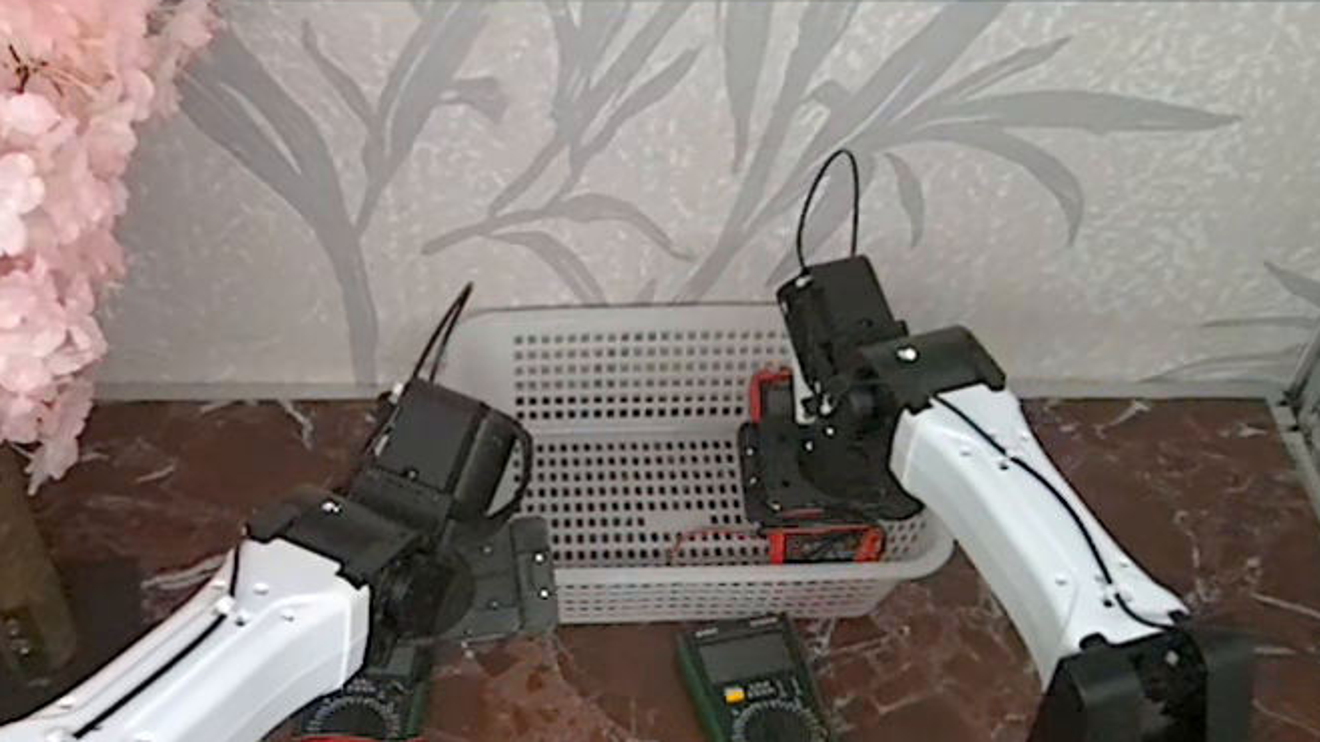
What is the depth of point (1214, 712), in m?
0.68
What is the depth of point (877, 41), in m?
1.04
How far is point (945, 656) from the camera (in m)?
1.07
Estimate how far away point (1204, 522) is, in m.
1.15
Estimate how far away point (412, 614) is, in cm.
65.7
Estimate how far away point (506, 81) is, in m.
1.05
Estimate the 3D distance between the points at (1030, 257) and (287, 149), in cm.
58.9
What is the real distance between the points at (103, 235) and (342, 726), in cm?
37.5
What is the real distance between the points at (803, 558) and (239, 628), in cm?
53.4
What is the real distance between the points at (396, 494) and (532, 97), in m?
0.46
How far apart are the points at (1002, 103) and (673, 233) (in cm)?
25.9
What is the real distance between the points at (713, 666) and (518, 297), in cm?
35.8
